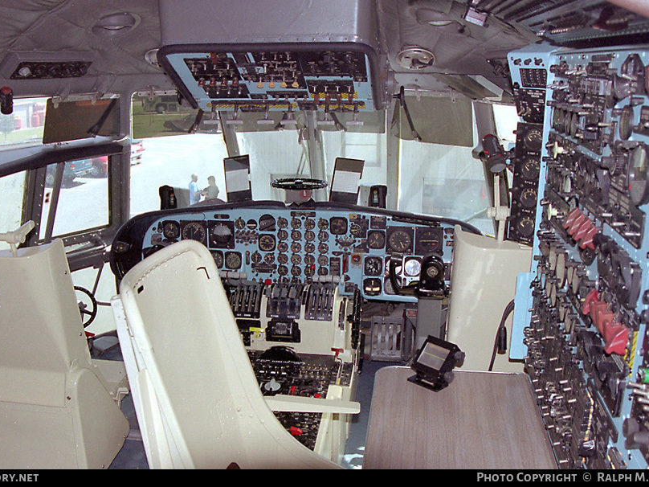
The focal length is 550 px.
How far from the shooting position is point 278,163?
6.35 metres

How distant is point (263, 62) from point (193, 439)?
211cm

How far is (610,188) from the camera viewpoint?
1.51 meters

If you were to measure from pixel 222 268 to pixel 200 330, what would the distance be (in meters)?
3.34

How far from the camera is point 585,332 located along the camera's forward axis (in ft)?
5.34

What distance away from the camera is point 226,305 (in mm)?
2026

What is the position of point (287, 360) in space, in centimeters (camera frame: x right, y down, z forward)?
(-27, 87, 413)

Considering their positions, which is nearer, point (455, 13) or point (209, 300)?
point (209, 300)

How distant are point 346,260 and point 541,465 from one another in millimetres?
3369

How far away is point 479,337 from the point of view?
2.87 m

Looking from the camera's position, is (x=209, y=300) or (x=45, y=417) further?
(x=45, y=417)

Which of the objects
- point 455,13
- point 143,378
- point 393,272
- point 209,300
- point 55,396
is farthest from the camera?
point 393,272

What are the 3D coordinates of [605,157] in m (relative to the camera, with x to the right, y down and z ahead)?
(0.76, -0.23, 1.48)

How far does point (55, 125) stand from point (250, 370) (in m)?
3.86

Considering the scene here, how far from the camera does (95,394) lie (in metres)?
3.27

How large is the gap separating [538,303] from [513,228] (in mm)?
712

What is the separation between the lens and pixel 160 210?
5.17 meters

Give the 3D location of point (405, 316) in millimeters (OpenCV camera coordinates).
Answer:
(759, 683, 5190)

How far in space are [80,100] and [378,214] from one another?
2.84 metres

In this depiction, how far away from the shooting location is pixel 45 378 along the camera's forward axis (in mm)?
3078

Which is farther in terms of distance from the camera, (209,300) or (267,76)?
(267,76)

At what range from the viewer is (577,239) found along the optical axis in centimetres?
169

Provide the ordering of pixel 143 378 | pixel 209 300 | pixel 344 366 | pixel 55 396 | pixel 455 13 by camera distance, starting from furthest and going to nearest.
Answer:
pixel 344 366, pixel 55 396, pixel 455 13, pixel 209 300, pixel 143 378
